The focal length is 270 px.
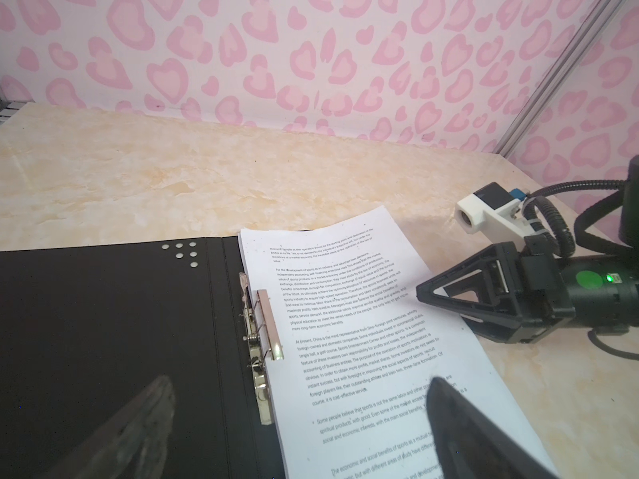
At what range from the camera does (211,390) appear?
21.2 centimetres

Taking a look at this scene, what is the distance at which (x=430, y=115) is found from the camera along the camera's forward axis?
28.20 inches

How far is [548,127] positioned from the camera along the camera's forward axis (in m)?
0.76

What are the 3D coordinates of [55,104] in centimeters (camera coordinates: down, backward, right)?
(-24.0, -46.4, -50.1)

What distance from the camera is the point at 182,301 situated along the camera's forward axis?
25.6 cm

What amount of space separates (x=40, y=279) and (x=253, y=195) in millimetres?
257

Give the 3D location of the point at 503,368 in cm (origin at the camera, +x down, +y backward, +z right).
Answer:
(13.2, -31.2, 20.0)

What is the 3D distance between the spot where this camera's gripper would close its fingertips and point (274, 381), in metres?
0.15

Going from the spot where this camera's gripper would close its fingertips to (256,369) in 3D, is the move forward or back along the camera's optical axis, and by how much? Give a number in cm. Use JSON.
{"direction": "forward", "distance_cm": 13.8}

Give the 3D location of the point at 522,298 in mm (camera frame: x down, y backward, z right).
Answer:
(45, -233, 164)

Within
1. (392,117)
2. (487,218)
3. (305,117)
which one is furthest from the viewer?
(392,117)

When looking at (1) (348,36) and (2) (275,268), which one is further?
(1) (348,36)

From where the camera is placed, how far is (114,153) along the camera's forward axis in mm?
388

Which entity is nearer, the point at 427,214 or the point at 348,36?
the point at 427,214

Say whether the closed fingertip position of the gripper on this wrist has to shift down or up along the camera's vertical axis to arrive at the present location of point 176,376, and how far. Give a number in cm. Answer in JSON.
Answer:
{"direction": "down", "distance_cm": 5.5}

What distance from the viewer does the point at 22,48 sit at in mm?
403

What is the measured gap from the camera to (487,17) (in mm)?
602

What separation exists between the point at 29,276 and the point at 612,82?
107.6 centimetres

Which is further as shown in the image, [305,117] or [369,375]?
[305,117]

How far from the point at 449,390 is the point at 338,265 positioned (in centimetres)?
25.9

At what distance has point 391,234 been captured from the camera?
41.8 centimetres

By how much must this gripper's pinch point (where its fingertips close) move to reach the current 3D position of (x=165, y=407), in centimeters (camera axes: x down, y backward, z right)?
(0.1, 0.9, -4.2)

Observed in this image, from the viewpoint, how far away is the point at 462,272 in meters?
0.26

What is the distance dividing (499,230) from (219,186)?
359 millimetres

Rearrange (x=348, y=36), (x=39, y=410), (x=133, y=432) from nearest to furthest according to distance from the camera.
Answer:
(x=133, y=432)
(x=39, y=410)
(x=348, y=36)

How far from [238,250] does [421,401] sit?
0.24 meters

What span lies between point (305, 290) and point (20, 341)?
25.0 cm
